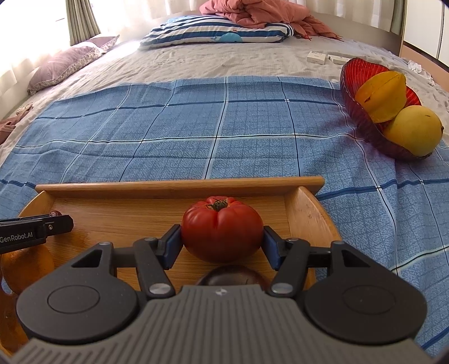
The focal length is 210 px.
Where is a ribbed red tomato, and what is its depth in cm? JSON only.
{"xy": [222, 228], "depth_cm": 11.8}
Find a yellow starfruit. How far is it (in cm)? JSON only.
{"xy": [384, 97], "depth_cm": 24.2}
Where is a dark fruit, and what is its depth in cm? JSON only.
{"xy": [229, 276], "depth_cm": 12.0}
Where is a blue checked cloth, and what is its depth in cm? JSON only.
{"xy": [196, 126], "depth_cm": 30.7}
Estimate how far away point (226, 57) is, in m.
0.59
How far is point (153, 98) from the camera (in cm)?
38.3
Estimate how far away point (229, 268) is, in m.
0.12
